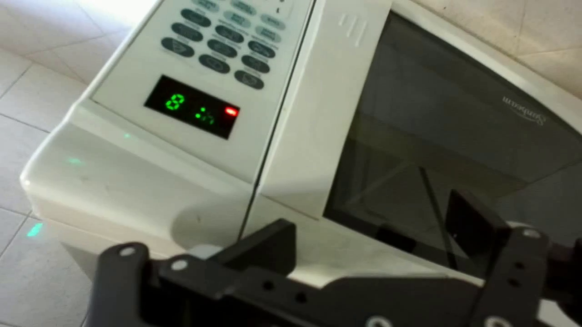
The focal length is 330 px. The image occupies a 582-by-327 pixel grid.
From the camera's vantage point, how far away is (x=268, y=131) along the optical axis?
0.524ft

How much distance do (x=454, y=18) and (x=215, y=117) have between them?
26.5cm

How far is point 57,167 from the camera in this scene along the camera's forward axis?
0.121 meters

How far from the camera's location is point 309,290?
8.2 cm

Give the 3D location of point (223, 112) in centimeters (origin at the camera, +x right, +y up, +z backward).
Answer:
(-3.3, 2.4, -15.5)

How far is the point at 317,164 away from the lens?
0.527 feet

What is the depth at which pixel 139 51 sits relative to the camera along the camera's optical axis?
0.495ft

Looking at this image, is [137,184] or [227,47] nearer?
[137,184]

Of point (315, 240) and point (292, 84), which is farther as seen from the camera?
point (292, 84)

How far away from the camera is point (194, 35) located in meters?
0.167

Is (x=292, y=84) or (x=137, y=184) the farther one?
(x=292, y=84)

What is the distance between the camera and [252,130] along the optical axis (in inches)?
6.17

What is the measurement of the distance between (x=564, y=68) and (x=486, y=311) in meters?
0.357

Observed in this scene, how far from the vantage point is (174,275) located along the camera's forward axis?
3.64 inches

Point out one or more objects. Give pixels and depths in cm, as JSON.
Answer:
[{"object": "button panel", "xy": [182, 86], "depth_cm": 15.2}]

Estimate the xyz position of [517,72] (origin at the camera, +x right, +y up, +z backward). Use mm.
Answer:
(201, 83, -299)

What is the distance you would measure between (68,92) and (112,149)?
0.445 m

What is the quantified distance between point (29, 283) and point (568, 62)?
59.8 centimetres
